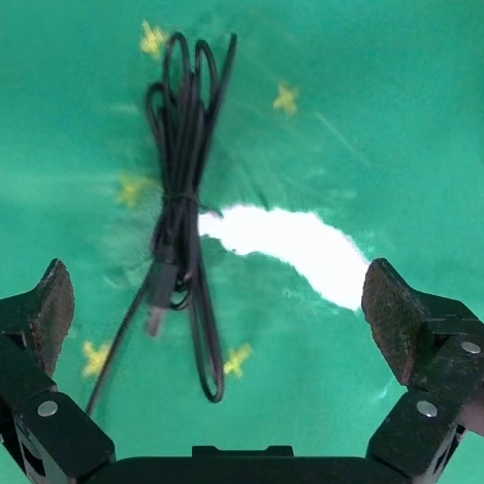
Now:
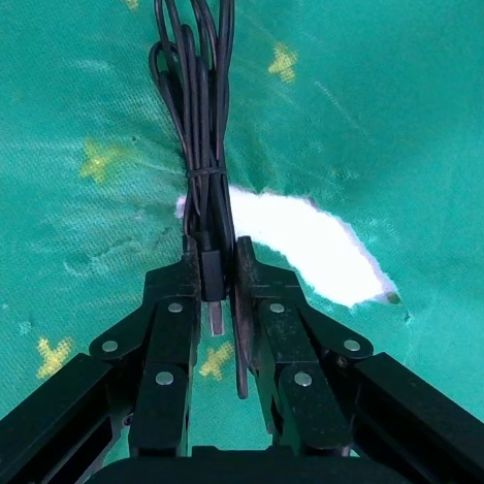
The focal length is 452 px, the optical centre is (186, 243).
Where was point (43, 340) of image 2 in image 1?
[88, 342]
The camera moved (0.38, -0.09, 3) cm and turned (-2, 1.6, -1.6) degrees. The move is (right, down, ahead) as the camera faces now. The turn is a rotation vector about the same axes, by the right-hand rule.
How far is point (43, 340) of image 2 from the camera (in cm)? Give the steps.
In image 1: (88, 342)
Lens distortion: small
With the camera's turn undone = (88, 342) rotated by (2, -1.6, 1.6) degrees = (73, 323)
Disparity in x = 73 - 43 = 30 px
Pixels from centre = 73 - 186 = -113 px
Depth = (focal length * move right - pixels from centre * move ahead) / disparity = (452 * 0.38 - (-113) * 3) / 30 = (171.76 - (-339)) / 30 = 510.76 / 30 = 17.0 cm
